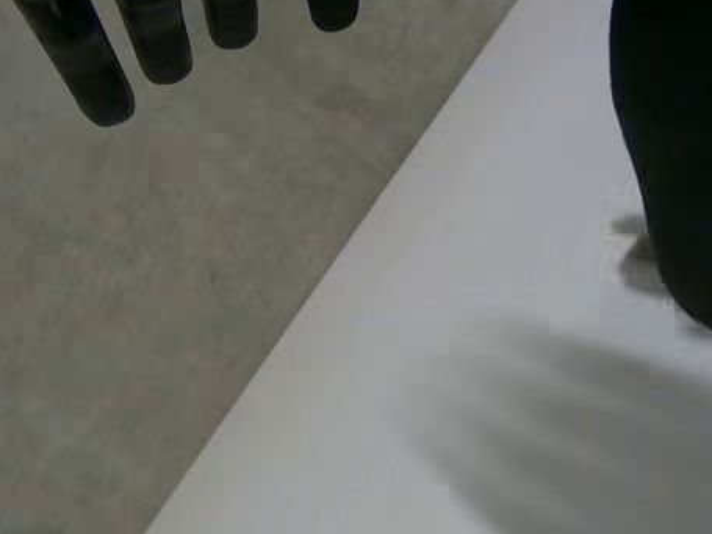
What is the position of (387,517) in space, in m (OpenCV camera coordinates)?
(0.017, 0.134, 0.328)

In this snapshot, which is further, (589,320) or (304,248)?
(304,248)

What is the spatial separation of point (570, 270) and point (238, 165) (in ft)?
1.38

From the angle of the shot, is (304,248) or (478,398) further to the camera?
(304,248)

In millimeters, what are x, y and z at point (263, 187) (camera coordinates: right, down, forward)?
(-100, -87, 667)

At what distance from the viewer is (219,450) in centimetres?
62.4

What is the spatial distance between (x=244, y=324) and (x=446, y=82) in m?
0.36

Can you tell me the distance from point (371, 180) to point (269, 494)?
1.221ft

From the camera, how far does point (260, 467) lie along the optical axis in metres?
0.51

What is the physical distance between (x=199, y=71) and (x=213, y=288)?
0.750 feet

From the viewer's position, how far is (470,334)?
0.37 meters

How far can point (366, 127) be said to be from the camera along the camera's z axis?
0.70 meters

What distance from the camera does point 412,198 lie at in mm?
603

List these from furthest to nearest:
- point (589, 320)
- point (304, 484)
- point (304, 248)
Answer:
point (304, 248) > point (304, 484) > point (589, 320)

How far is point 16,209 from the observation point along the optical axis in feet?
1.94

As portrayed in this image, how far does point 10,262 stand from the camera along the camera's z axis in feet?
1.95

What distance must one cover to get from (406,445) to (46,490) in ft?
1.52

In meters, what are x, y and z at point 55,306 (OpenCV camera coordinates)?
(-0.302, 0.039, 0.613)

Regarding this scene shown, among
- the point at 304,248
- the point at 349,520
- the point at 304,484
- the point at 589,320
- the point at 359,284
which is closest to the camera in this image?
the point at 589,320

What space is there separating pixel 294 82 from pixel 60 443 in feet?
1.49

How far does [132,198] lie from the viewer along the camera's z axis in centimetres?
62.5

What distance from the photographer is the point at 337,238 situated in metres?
0.70

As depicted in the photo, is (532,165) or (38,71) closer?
(532,165)
